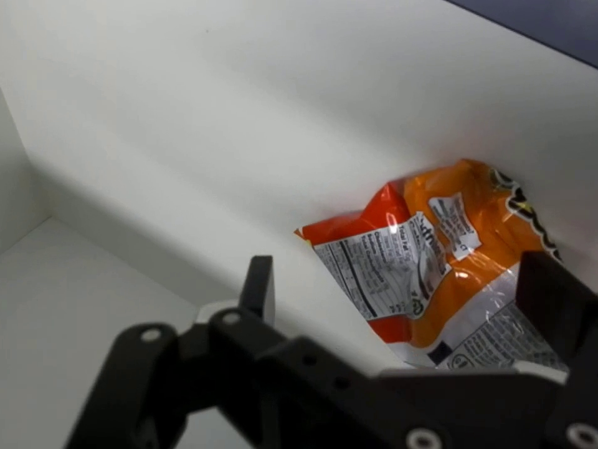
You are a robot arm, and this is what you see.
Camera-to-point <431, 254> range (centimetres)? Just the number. 19
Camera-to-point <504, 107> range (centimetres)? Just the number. 16
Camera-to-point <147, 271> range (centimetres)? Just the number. 44
